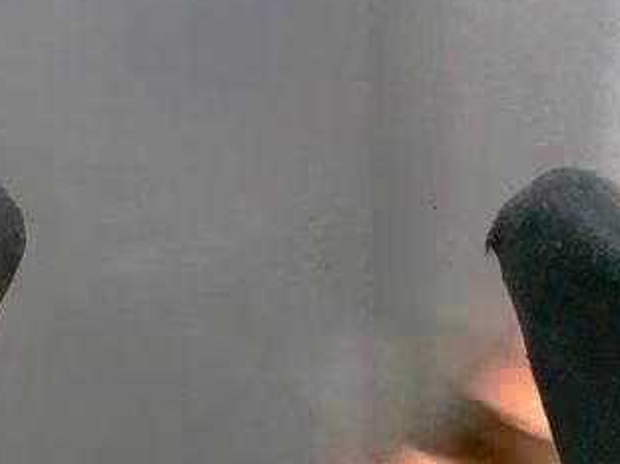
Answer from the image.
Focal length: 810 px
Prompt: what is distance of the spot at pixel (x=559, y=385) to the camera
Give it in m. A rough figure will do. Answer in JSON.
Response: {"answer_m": 0.10}

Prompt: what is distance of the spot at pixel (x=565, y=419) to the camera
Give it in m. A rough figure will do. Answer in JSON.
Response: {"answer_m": 0.09}

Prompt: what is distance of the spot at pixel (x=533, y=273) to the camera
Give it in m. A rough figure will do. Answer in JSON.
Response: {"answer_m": 0.10}

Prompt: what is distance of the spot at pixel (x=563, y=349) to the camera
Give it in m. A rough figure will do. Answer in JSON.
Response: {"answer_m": 0.09}

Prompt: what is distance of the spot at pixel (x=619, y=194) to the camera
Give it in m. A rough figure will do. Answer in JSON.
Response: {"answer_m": 0.09}

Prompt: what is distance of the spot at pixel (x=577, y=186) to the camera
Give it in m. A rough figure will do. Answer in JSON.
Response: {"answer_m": 0.10}

